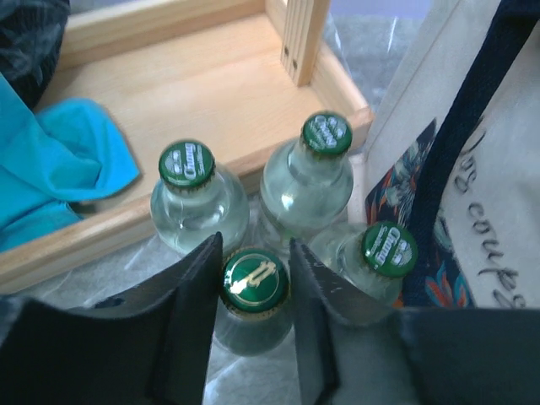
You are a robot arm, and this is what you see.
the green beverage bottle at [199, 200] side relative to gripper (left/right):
left
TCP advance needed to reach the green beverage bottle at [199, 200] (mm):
33
